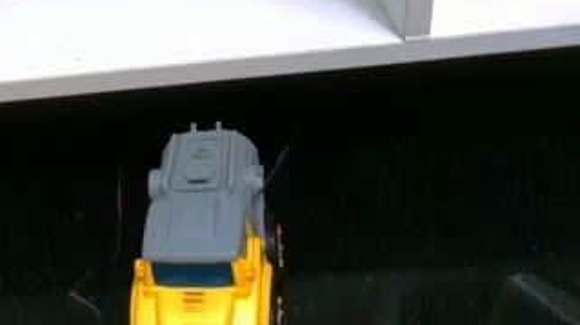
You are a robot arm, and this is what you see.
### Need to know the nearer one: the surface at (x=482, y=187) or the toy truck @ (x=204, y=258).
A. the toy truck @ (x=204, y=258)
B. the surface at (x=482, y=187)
A

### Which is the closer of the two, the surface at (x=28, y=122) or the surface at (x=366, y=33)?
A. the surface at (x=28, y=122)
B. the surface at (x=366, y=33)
B

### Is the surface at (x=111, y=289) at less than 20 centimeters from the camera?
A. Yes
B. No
B

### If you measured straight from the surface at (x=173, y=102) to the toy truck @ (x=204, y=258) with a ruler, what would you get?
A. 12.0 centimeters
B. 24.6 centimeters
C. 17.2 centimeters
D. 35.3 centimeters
B

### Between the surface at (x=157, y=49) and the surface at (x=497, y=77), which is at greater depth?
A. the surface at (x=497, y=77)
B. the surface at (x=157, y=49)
A

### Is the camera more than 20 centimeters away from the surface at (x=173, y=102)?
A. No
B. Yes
B

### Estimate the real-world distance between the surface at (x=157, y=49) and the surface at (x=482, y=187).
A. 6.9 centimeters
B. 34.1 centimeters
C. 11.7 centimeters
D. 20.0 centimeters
D

